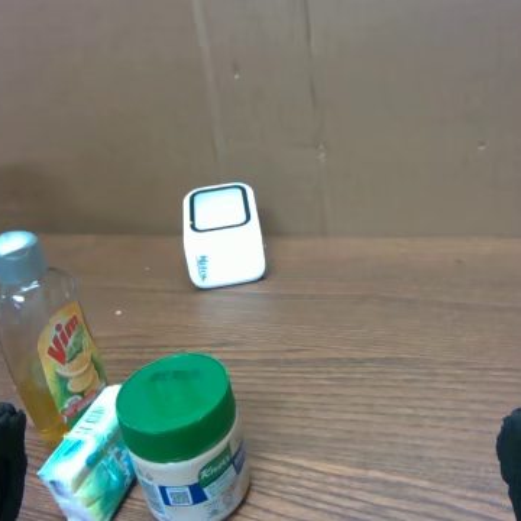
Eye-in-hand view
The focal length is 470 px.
If the camera pans steadily, which direction, left or right, keeps the yellow bottle at (41,326) in view the longest?
Answer:
left
Would at least one of these be false in the camera view: 'the yellow bottle at (41,326) is left of the gripper', 'the gripper is right of the yellow bottle at (41,326)'?
Answer:
no
